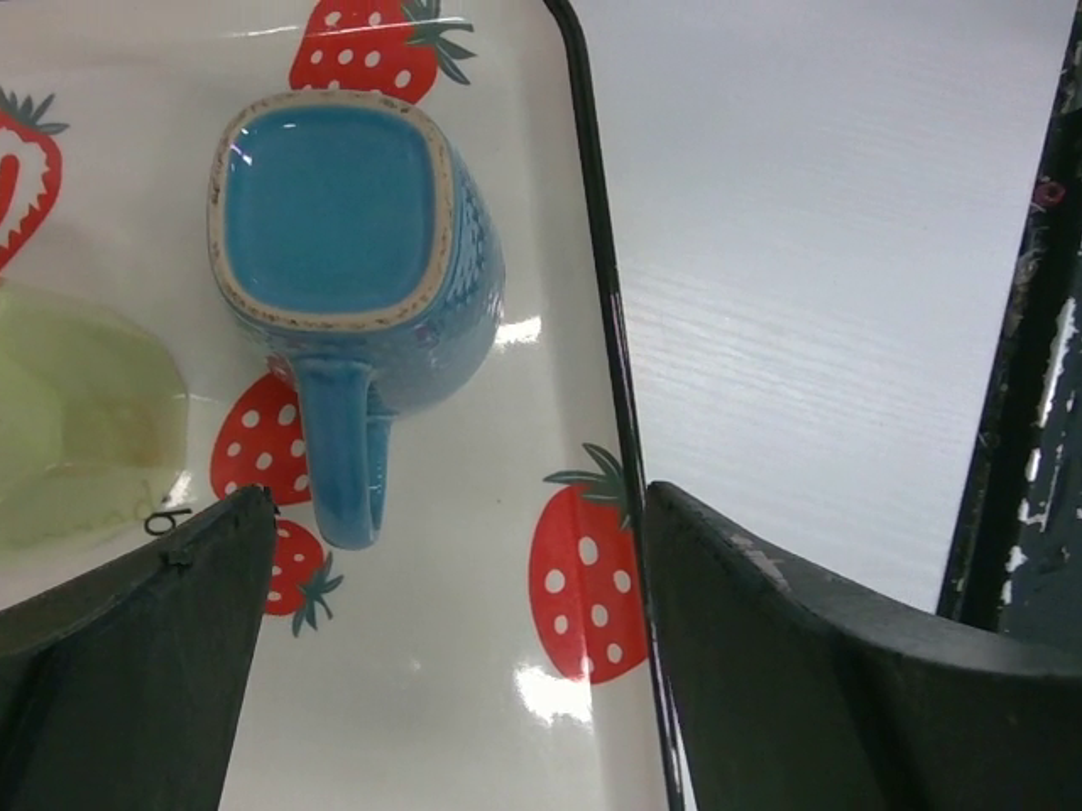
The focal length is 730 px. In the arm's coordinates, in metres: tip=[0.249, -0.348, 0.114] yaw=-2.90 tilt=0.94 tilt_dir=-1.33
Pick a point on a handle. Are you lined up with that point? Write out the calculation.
Handle: pixel (347, 431)
Spot straight below the gripper: (462, 480)
Offset right in the picture ≈ -0.025 m
Offset up in the picture ≈ 0.014 m
Picture right, in the arm's axes = (cos(yaw), sin(yaw)) = (cos(-2.90), sin(-2.90)) = (-0.971, -0.239)
Picture up, in the arm's axes = (-sin(yaw), cos(yaw)) = (0.239, -0.971)
Move = offset right × picture right + offset up × picture up = -0.025 × (-0.971, -0.239) + 0.014 × (0.239, -0.971) = (0.028, -0.008) m
Goal = tip + move = (0.249, -0.348) + (0.028, -0.008) = (0.277, -0.356) m
Distance to move = √(0.028² + (-0.008)²) = 0.029 m
Lined up (within 0.02 m)? 0.029 ≥ 0.02, so no
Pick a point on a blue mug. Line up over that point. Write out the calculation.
Blue mug: pixel (357, 262)
Spot straight below the gripper: (462, 480)
Offset right in the picture ≈ -0.019 m
Offset up in the picture ≈ 0.047 m
Picture right, in the arm's axes = (cos(yaw), sin(yaw)) = (cos(-2.90), sin(-2.90)) = (-0.971, -0.239)
Picture up, in the arm's axes = (-sin(yaw), cos(yaw)) = (0.239, -0.971)
Move = offset right × picture right + offset up × picture up = -0.019 × (-0.971, -0.239) + 0.047 × (0.239, -0.971) = (0.030, -0.041) m
Goal = tip + move = (0.249, -0.348) + (0.030, -0.041) = (0.279, -0.389) m
Distance to move = √(0.030² + (-0.041)²) = 0.051 m
Lined up already (within 0.02 m)? 0.051 ≥ 0.02, so no
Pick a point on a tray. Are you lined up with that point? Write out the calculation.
Tray: pixel (457, 691)
Spot straight below the gripper: (462, 480)
Offset right in the picture ≈ -0.002 m
Offset up in the picture ≈ -0.072 m
Picture right, in the arm's axes = (cos(yaw), sin(yaw)) = (cos(-2.90), sin(-2.90)) = (-0.971, -0.239)
Picture up, in the arm's axes = (-sin(yaw), cos(yaw)) = (0.239, -0.971)
Move = offset right × picture right + offset up × picture up = -0.002 × (-0.971, -0.239) + (-0.072) × (0.239, -0.971) = (-0.015, 0.070) m
Goal = tip + move = (0.249, -0.348) + (-0.015, 0.070) = (0.234, -0.278) m
Distance to move = √((-0.015)² + 0.070²) = 0.072 m
Lined up (within 0.02 m)? 0.072 ≥ 0.02, so no
